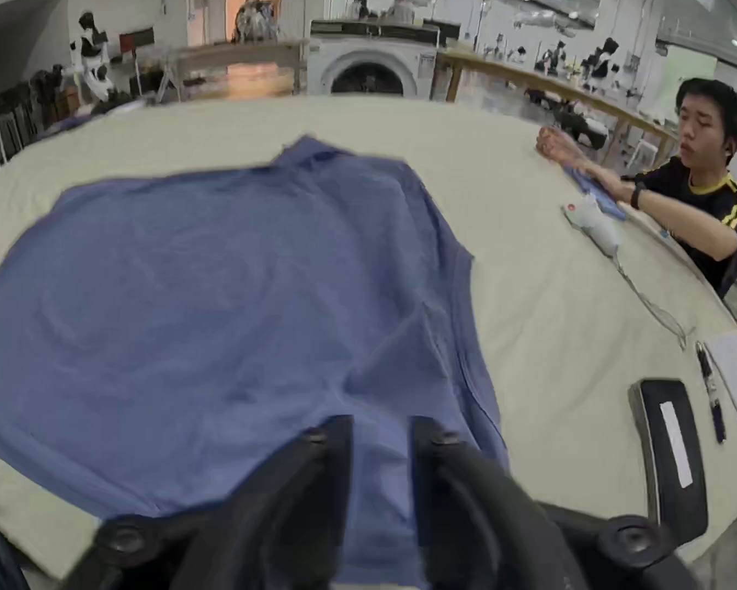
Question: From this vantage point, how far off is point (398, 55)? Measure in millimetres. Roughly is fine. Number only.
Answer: 1123

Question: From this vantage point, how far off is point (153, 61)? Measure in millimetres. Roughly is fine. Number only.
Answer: 1091

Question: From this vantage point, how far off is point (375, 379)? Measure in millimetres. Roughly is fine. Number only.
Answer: 217

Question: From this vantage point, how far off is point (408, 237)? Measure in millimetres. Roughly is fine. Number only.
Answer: 317

